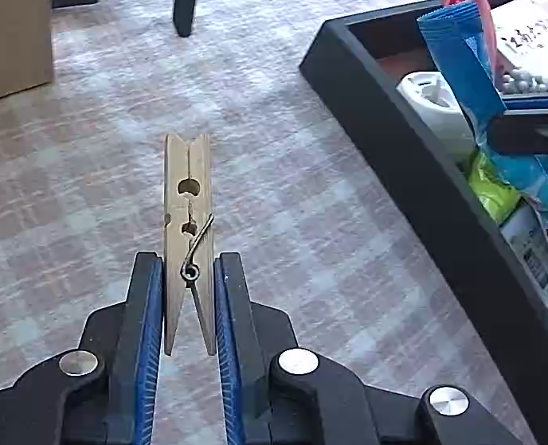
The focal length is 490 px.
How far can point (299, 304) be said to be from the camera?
0.797 ft

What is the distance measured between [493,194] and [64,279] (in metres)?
0.238

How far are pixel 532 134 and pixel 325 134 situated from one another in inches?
5.84

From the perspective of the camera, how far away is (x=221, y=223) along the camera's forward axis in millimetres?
245

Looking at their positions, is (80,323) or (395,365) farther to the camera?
(395,365)

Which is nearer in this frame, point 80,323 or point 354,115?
point 80,323

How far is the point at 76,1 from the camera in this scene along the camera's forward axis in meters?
0.263

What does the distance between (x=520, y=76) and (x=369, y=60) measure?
0.127 meters

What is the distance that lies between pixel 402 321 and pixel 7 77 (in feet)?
0.831

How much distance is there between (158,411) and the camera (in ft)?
0.642

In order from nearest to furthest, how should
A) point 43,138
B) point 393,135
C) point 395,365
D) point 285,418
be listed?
point 285,418, point 43,138, point 395,365, point 393,135

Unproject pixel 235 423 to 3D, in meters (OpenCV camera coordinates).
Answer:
(-0.005, 0.032, 0.073)

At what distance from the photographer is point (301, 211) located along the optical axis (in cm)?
26.7

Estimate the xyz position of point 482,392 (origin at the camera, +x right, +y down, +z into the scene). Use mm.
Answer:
(125, 104, 262)

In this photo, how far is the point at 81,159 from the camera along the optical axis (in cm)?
22.9

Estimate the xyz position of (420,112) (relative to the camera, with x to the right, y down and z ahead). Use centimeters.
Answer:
(8.7, -6.1, 27.2)

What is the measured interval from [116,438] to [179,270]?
1.99 inches

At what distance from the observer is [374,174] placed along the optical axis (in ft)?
0.978

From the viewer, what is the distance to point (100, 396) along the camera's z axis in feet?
0.232

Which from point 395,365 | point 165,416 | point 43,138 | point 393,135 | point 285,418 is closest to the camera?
point 285,418

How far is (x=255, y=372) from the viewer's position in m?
0.080

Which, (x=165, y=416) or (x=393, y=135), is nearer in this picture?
(x=165, y=416)
